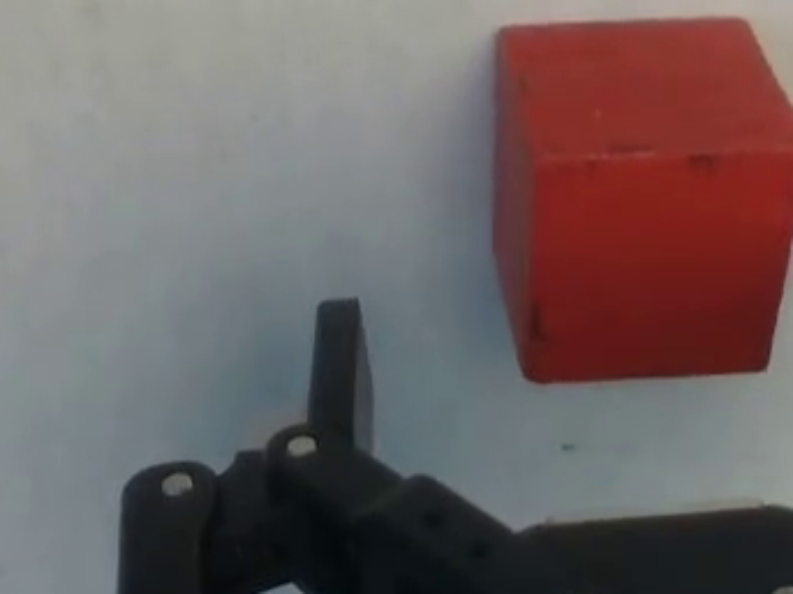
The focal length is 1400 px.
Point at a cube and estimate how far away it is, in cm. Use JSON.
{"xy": [650, 146], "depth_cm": 24.0}
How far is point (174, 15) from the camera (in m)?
0.267
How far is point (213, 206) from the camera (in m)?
0.295
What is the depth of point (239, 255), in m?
0.304
